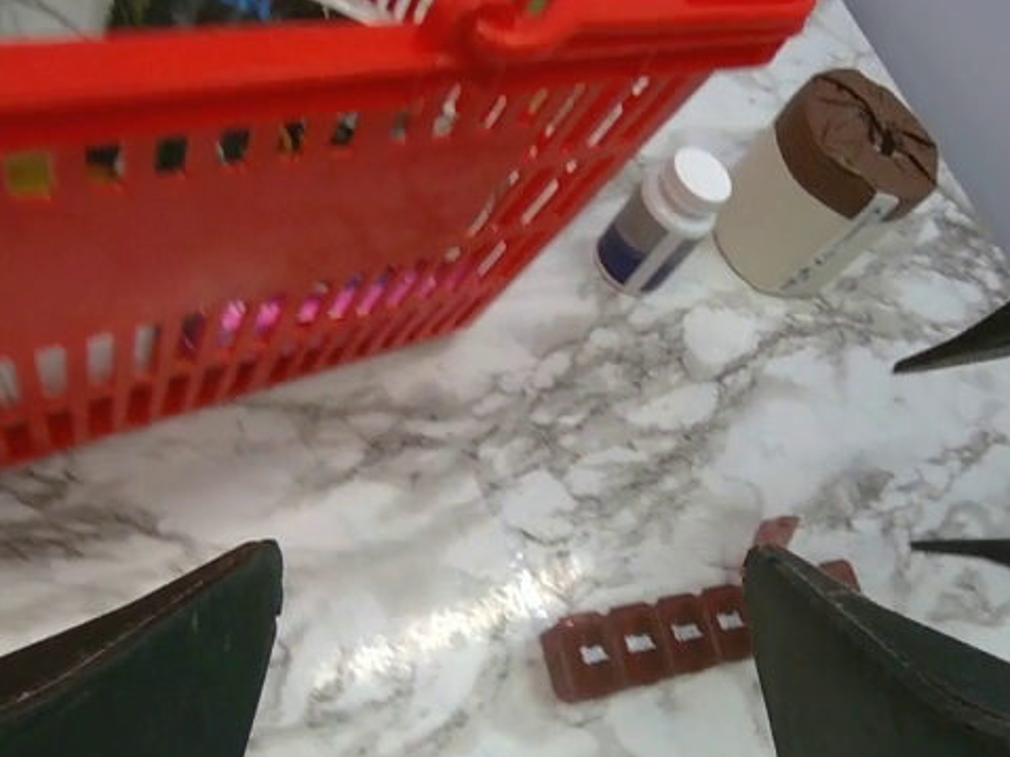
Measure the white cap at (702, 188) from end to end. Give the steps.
True size ≈ 3.8 cm
Endpoints: (671, 161), (722, 205)
Size in pixels = √((722 − 671)² + (205 − 161)²) = 67 px
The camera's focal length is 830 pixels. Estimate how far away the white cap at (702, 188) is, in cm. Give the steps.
Depth = focal length × true size ÷ size in pixels = 830 × 3.8 ÷ 67 = 47.1 cm
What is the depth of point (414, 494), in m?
0.405
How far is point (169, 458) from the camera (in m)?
0.362
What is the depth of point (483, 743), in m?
0.369
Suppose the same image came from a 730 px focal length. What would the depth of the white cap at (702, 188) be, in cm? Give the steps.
Depth = focal length × true size ÷ size in pixels = 730 × 3.8 ÷ 67 = 41.4 cm
